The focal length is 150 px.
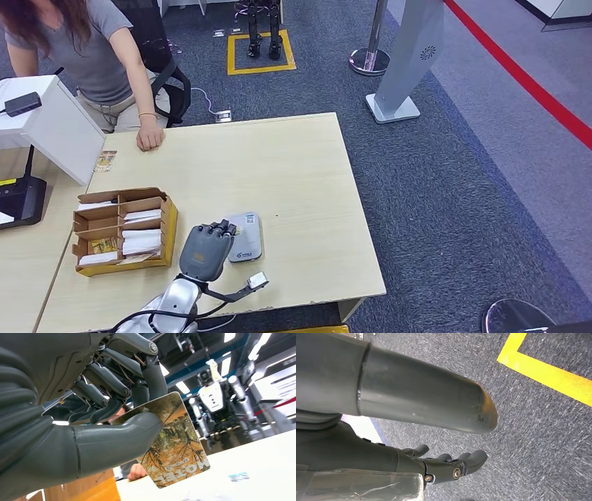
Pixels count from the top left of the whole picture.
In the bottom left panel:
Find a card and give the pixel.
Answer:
(175, 449)

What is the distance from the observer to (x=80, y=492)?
213 millimetres
